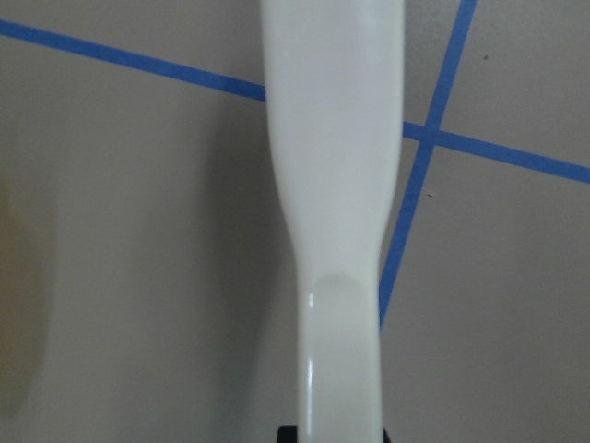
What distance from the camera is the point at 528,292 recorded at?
292 millimetres

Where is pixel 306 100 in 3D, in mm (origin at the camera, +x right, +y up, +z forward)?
(3, 36, 130)

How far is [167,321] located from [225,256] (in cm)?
6.6

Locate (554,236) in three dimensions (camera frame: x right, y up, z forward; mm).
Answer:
(174, -11, 287)

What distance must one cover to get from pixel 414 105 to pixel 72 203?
0.250 metres

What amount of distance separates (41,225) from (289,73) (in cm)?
26.2

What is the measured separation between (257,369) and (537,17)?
1.000ft

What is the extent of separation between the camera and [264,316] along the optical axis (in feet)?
1.006

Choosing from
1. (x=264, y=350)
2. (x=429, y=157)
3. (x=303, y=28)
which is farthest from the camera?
(x=264, y=350)

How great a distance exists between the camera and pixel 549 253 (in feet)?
0.945

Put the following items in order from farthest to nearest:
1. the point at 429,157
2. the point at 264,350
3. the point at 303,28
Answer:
the point at 264,350, the point at 429,157, the point at 303,28

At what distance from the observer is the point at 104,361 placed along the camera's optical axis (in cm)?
31.8

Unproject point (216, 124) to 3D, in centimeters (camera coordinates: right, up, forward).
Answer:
(-5.5, 6.6, 29.4)

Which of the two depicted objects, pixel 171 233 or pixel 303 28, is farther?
pixel 171 233

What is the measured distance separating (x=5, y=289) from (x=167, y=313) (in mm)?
124

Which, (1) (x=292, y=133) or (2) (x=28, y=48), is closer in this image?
(1) (x=292, y=133)

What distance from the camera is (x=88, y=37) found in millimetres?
294

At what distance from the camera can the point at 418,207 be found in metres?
0.292

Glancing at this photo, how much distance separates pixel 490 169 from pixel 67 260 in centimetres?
30.6

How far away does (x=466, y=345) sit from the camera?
0.980ft

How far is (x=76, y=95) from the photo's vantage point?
29.9 cm

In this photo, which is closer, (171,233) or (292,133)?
(292,133)

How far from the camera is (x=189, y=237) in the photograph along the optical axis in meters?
0.304
